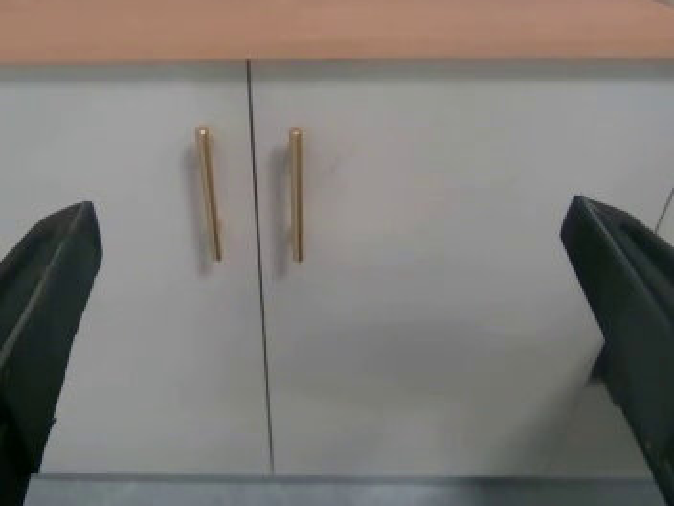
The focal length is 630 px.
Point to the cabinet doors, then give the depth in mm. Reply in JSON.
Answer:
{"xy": [242, 194], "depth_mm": 618}

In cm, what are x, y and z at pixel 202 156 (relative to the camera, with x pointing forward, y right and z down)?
(54.7, -12.1, -8.7)

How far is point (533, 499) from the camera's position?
109.6 centimetres

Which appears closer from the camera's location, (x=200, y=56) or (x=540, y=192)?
(x=200, y=56)

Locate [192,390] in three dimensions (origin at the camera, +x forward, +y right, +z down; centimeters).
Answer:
(83.0, -19.7, 18.5)

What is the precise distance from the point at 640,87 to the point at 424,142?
0.194m

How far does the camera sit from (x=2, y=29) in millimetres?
508

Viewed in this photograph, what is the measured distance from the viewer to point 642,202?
653 millimetres

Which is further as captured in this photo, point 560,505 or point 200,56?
point 560,505

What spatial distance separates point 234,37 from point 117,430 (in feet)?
2.045

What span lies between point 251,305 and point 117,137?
257 mm

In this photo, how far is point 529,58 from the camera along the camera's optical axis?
52.5cm

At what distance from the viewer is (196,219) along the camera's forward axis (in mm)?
634

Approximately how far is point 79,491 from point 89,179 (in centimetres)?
71.2

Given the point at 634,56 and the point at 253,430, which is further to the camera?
the point at 253,430

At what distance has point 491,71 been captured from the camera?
546mm

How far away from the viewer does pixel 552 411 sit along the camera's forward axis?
35.36 inches

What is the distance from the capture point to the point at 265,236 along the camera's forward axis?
658 mm
